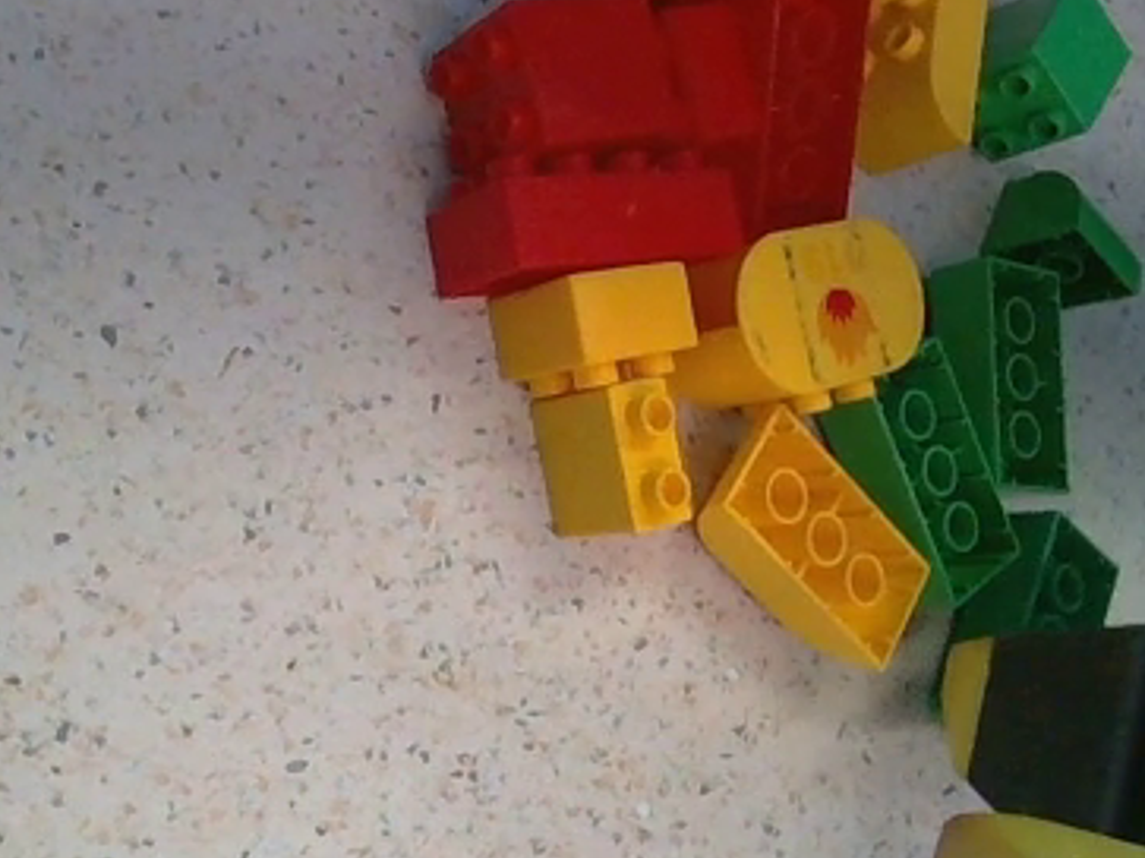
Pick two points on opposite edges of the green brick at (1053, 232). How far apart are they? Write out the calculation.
Physical span ≈ 4.6 cm
Edge pixels: (1001, 197), (1137, 290)
Apparent span = √((1137 − 1001)² + (290 − 197)²) = 165 px
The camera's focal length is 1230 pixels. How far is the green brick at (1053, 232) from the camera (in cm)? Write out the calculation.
Depth = focal length × physical span / apparent span = 1230 × 4.6 / 165 = 34.3 cm
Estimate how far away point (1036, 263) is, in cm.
36.1
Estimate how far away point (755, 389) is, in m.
0.283
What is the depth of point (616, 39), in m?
0.264
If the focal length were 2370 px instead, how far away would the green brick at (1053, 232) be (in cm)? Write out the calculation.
Depth = focal length × physical span / apparent span = 2370 × 4.6 / 165 = 66.1 cm
